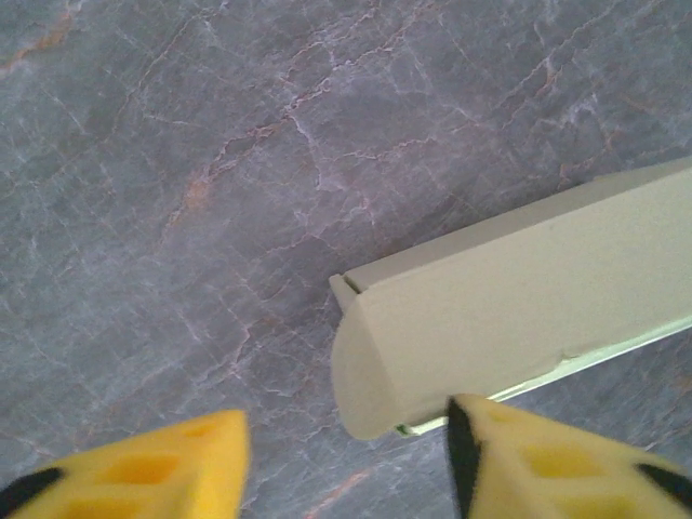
nearer the camera, point x=473, y=271 or point x=316, y=222: point x=473, y=271
point x=332, y=76 / point x=564, y=43 distance (mm): 127
straight-line distance point x=473, y=271 to point x=217, y=24 (mm): 178
